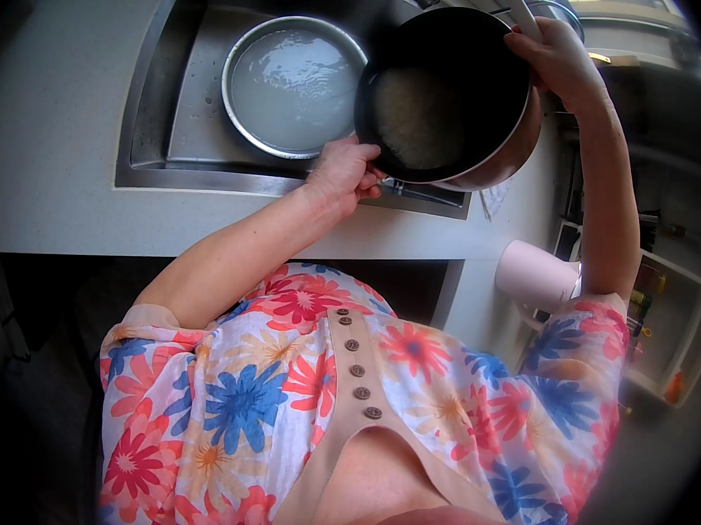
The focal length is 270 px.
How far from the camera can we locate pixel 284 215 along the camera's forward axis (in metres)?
0.23

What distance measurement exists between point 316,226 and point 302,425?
175 mm

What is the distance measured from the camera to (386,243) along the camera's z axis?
431mm

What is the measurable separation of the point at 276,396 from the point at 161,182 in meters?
0.29

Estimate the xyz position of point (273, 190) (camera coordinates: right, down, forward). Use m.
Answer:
(-0.096, -0.090, 0.319)

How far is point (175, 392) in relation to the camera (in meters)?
0.14

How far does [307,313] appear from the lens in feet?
0.91

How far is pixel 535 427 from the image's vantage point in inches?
5.01

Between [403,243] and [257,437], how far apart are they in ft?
1.24

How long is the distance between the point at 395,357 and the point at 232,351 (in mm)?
130

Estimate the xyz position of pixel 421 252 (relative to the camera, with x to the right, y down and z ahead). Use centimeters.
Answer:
(12.8, -1.7, 47.8)

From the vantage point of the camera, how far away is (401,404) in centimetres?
17.5

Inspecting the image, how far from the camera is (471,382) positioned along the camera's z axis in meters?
0.18

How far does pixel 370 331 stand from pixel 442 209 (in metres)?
0.31

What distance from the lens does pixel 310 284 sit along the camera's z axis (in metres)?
0.34

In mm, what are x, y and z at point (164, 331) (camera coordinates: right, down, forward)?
(-143, 55, 168)

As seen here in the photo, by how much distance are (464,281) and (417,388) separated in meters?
0.44

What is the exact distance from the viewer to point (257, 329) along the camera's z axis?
209 mm
